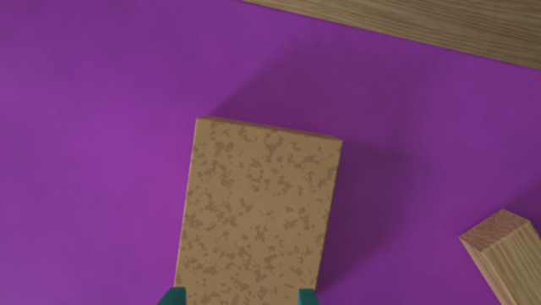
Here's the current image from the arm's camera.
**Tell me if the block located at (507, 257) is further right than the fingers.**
yes

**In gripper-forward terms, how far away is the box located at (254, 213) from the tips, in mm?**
approximately 77mm

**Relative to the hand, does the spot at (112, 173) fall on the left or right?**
left

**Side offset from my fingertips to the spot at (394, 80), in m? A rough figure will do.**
right by 0.08m

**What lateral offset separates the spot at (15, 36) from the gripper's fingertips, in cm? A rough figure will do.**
left by 14cm

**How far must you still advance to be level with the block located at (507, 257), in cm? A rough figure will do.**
approximately 9cm

